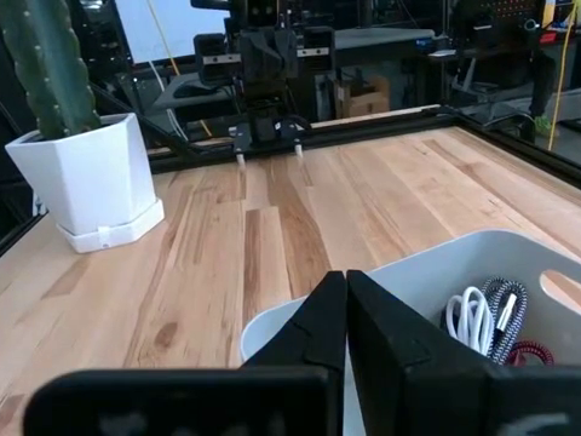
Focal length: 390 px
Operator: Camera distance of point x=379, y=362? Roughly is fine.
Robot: 7 cm
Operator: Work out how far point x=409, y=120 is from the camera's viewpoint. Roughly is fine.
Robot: 76 cm
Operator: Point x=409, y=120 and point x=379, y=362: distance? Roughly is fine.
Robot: 75 cm
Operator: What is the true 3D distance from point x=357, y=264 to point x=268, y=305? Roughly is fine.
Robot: 10 cm
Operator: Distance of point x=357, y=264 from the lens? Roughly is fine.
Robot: 39 cm
